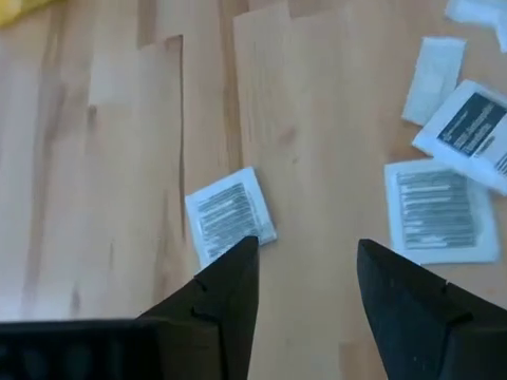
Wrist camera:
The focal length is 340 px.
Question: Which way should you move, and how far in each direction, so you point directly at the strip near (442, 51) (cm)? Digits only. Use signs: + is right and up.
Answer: [9, 7]

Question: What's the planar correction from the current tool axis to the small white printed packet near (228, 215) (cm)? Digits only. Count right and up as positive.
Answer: [-4, -3]

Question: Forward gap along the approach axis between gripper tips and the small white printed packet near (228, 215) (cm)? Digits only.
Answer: 10

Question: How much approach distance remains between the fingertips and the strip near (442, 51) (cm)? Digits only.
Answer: 13

